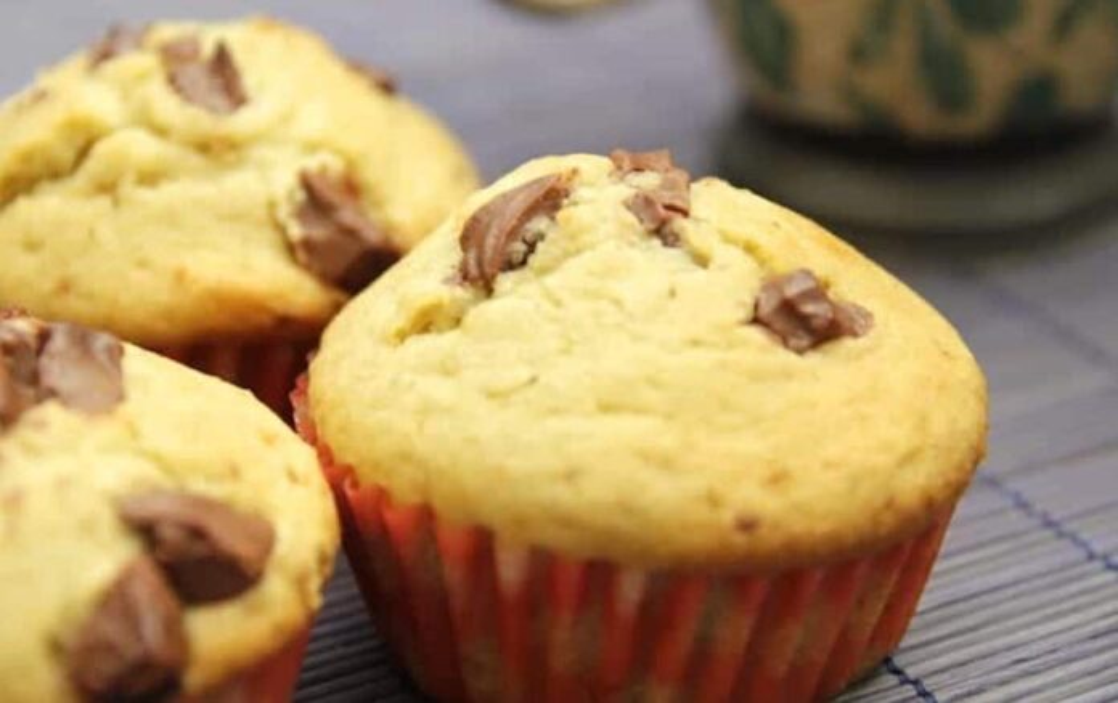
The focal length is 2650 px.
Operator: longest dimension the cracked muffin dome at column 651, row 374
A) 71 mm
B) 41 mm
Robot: A
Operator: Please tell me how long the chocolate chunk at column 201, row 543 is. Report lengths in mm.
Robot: 15 mm
